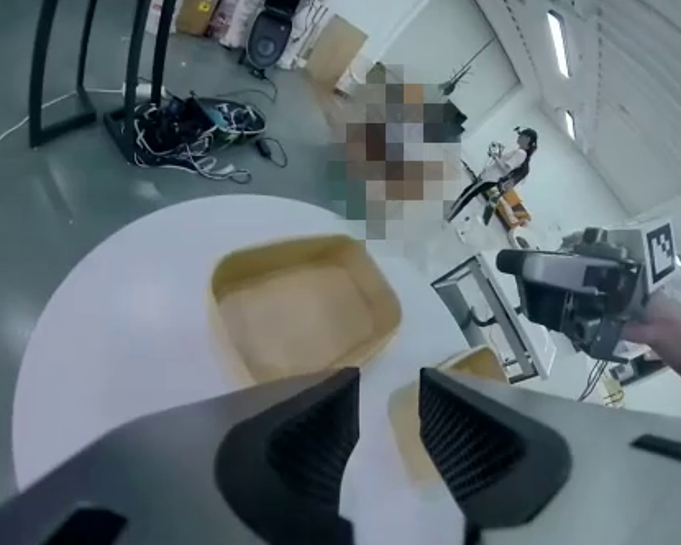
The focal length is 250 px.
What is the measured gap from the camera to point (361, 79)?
3068 mm

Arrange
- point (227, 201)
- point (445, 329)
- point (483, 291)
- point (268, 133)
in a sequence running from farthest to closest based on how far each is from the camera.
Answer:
point (268, 133), point (483, 291), point (445, 329), point (227, 201)

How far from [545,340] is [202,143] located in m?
1.970

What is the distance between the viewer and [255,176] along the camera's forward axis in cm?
121.7

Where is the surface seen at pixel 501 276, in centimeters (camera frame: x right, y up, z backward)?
(79.9, -3.1, -108.1)

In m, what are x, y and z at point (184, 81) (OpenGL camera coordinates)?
(-1.058, 1.182, -1.250)

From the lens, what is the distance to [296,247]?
221 millimetres

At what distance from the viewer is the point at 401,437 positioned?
0.208 m

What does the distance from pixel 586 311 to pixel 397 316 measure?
19.5cm

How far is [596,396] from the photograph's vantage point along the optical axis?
2023 mm

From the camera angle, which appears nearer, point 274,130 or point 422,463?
point 422,463

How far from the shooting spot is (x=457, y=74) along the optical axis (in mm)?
3373

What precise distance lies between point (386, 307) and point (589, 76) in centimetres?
431.4

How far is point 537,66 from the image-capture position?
9.350 feet

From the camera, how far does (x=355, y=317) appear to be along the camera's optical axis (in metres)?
0.257

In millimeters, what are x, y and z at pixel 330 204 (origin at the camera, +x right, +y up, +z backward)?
(-64, 398, -1432)

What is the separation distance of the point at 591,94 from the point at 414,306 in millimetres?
4593

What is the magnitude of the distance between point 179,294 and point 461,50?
16.863 ft

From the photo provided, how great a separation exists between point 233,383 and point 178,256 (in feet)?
0.365

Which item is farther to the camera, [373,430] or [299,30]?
[299,30]

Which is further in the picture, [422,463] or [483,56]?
[483,56]

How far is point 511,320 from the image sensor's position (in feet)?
3.241

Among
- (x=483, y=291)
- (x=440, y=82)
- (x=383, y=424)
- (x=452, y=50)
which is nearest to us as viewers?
(x=383, y=424)
